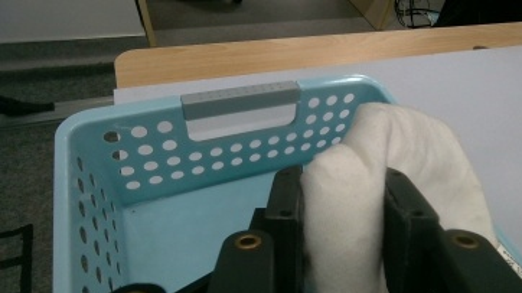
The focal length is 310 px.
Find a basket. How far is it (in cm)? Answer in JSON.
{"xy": [160, 191], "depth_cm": 23.6}
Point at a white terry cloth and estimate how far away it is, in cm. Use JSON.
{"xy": [400, 140], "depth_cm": 12.4}
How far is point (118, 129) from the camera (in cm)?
18.5
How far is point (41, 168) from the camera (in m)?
0.94
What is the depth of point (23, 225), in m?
0.84
